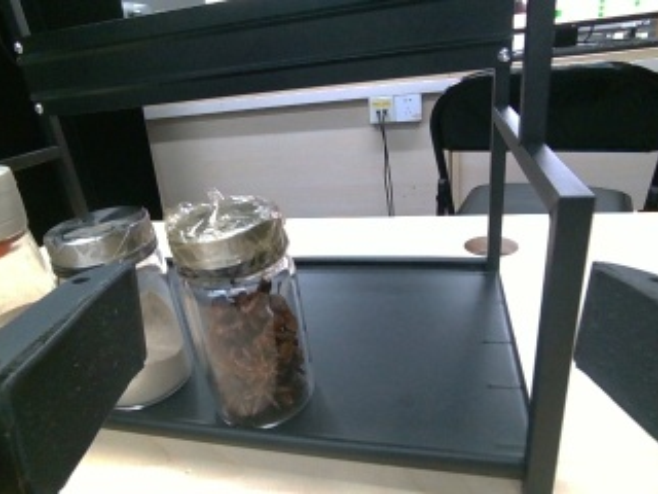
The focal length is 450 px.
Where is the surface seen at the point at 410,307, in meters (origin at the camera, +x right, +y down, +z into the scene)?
(0.067, 0.050, 0.375)

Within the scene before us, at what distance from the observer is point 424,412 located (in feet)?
0.877

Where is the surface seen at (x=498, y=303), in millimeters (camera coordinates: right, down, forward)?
(137, 46, 366)

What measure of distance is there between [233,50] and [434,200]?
1.445 metres

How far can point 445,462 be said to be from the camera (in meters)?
0.235

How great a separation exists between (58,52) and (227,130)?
1.435 metres

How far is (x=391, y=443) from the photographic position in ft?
0.814

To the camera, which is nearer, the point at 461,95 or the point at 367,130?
the point at 461,95

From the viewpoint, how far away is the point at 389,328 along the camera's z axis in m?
0.351

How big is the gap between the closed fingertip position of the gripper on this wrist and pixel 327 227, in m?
0.481

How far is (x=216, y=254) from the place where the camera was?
23.3cm

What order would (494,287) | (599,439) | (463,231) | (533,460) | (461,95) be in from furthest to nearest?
(461,95) → (463,231) → (494,287) → (599,439) → (533,460)

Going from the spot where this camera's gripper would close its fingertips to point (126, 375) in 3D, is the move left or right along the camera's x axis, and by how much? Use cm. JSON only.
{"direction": "left", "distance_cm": 4.5}

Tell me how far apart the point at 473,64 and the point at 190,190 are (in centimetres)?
176.3

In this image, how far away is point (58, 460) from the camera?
2.54 inches

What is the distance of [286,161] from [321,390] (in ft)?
5.193

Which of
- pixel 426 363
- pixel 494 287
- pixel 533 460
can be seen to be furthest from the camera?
pixel 494 287

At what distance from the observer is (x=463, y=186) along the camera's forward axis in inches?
65.56

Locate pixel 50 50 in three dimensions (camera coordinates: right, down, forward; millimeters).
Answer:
(-266, -188, 419)

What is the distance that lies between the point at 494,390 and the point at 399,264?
0.179 m

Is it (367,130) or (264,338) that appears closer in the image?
(264,338)

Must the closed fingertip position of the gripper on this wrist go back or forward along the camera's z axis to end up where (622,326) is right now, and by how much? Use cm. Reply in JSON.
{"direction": "back", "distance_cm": 2.8}

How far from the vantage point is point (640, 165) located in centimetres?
152.1

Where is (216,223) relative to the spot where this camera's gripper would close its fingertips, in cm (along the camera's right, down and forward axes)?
(-6.6, -1.9, 12.5)

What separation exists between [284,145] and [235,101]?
25.3 centimetres

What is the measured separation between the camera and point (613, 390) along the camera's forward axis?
0.088 m

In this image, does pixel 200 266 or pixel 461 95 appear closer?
pixel 200 266
